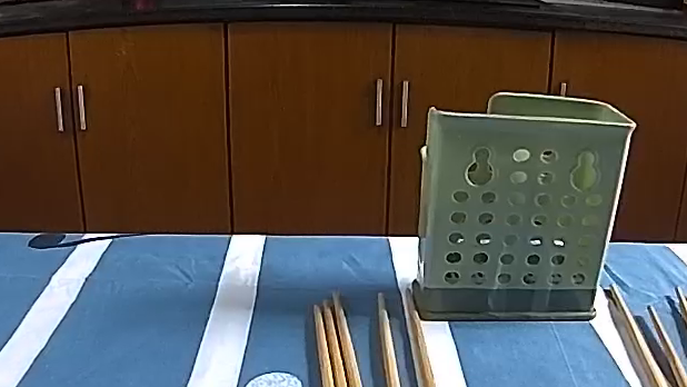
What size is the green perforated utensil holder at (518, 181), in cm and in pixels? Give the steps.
True span ≈ 15.8 cm
Edge pixels: (516, 318), (531, 94)
Apparent span = sqrt((531 - 516)^2 + (318 - 94)^2) = 225 px
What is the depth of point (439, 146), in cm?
41.3
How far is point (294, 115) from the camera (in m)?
1.576
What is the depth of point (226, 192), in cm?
164.9
